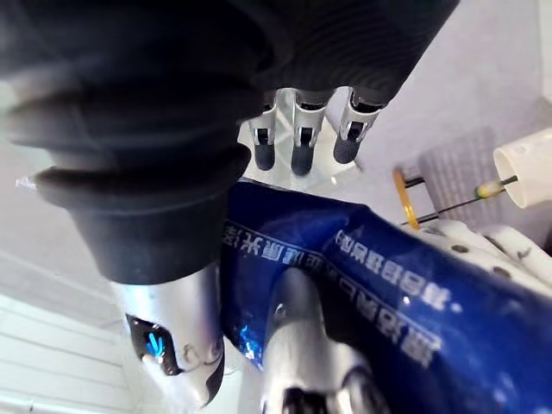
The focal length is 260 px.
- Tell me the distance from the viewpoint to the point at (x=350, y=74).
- ~0.08 m
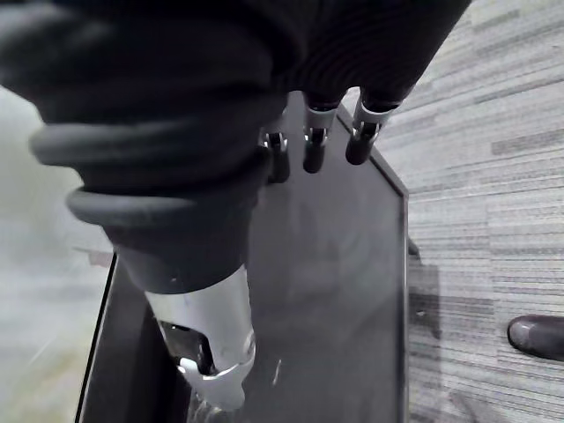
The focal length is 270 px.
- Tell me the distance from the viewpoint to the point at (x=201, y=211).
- ~0.05 m
